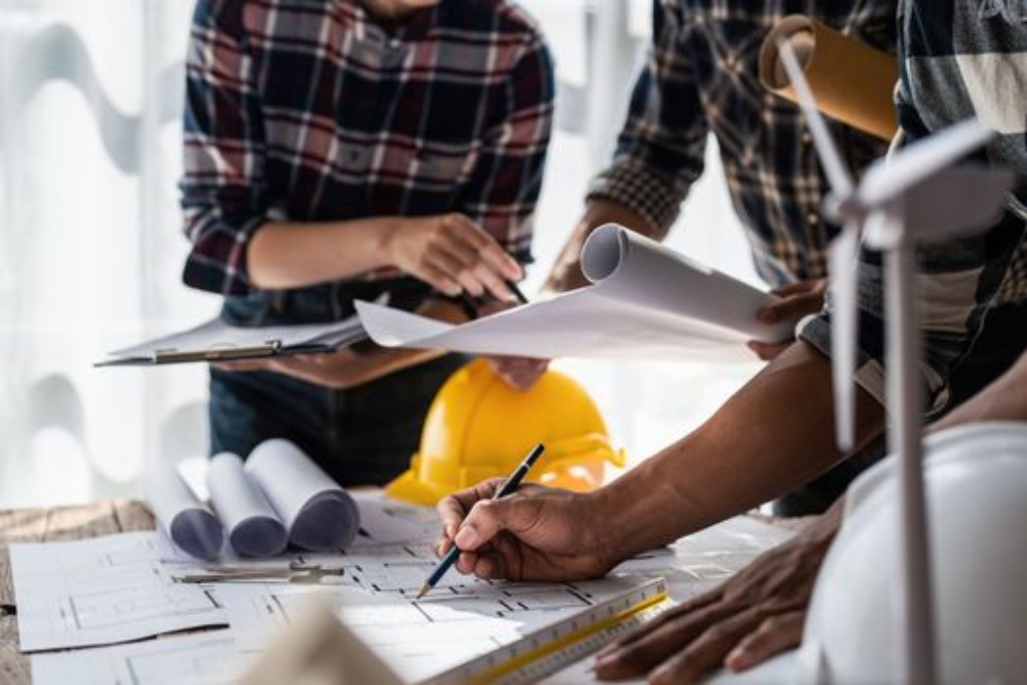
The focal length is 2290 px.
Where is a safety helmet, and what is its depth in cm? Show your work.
Location: (507, 435)
Edges: (386, 488), (605, 425)
Span in the image = sqrt((605 - 386)**2 + (488 - 425)**2) = 228 px
True span ~ 22.6 cm
Distance from the camera = focal length * true span / span in the image = 2290 * 22.6 / 228 = 227.0 cm
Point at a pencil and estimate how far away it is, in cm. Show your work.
Location: (499, 494)
Edges: (417, 597), (542, 445)
Span in the image = sqrt((542 - 417)**2 + (597 - 445)**2) = 197 px
True span ~ 16.8 cm
Distance from the camera = focal length * true span / span in the image = 2290 * 16.8 / 197 = 195.3 cm
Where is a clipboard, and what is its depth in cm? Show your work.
Location: (239, 343)
Edges: (94, 365), (362, 331)
Span in the image = sqrt((362 - 94)**2 + (365 - 331)**2) = 270 px
True span ~ 26.7 cm
Distance from the camera = focal length * true span / span in the image = 2290 * 26.7 / 270 = 226.5 cm
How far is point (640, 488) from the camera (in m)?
1.921
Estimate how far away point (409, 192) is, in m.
2.644
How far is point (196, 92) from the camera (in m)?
2.568
